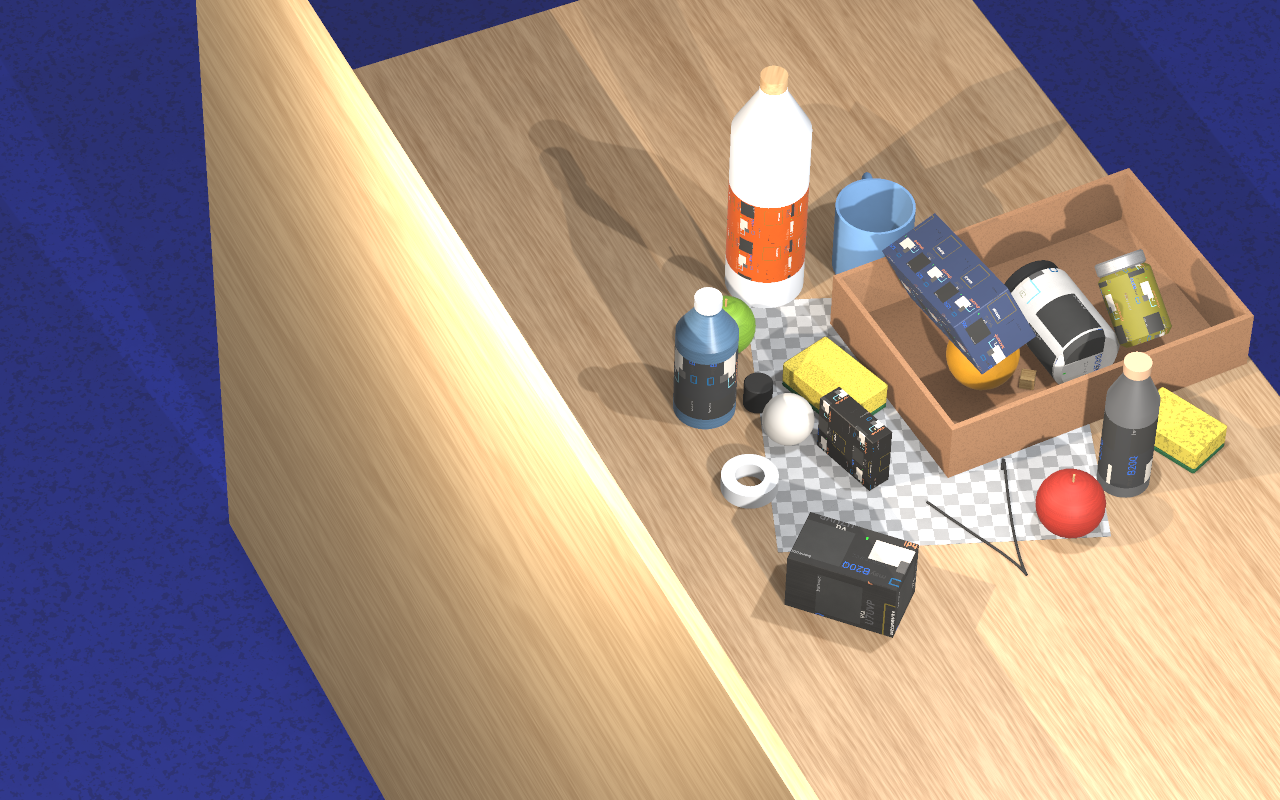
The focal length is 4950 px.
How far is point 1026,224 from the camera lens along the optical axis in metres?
5.521

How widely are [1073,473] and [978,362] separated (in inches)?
6.34

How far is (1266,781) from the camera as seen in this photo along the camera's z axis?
16.550 feet

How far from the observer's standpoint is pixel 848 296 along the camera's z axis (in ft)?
17.743

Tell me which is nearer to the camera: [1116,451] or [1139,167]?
[1116,451]

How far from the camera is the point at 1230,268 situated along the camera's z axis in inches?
258.49

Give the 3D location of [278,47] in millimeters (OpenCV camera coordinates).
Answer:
(-389, -379, 5327)

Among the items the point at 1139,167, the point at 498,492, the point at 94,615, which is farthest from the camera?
the point at 1139,167

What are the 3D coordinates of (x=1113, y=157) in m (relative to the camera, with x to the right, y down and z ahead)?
(0.641, -0.328, 6.708)

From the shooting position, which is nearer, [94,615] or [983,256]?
[983,256]

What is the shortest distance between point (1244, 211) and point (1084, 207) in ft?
3.719

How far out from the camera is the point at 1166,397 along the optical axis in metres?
5.369

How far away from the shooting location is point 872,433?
5.265 m

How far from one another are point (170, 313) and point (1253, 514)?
174.8 cm

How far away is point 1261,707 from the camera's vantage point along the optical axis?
16.772 feet

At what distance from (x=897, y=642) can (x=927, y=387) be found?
36.8 centimetres

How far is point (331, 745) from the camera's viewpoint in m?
5.978
